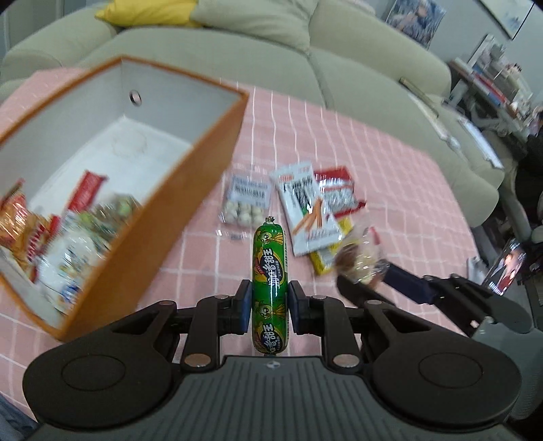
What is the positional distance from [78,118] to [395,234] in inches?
19.93

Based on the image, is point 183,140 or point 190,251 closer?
point 190,251

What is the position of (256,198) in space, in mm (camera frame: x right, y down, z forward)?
(-21, -35, 309)

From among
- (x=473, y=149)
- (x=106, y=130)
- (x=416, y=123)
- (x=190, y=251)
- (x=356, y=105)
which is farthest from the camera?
(x=473, y=149)

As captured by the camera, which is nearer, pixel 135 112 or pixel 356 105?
pixel 135 112

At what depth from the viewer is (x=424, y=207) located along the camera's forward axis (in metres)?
0.461

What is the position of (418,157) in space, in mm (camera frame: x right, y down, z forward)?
(389, -187, 580)

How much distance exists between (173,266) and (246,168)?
17.6 centimetres

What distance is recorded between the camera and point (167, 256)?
25.0cm

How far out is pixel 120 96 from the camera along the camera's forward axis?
295mm

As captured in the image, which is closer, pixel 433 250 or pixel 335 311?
pixel 335 311

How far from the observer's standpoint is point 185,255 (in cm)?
25.9

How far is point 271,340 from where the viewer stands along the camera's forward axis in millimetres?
135

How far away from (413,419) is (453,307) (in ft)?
0.481

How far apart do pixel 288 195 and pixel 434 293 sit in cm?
22.4

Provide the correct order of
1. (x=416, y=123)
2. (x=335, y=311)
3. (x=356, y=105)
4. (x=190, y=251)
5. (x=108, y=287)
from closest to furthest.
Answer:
1. (x=335, y=311)
2. (x=108, y=287)
3. (x=190, y=251)
4. (x=356, y=105)
5. (x=416, y=123)

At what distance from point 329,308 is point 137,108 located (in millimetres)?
381

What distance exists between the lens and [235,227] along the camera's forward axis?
29.7cm

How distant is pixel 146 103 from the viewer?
303 millimetres

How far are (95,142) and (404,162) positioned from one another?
24.64 inches

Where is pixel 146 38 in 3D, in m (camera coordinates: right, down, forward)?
(-0.375, -0.561, 0.521)

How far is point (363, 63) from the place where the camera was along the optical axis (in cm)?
98.8

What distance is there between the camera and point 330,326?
0.079m
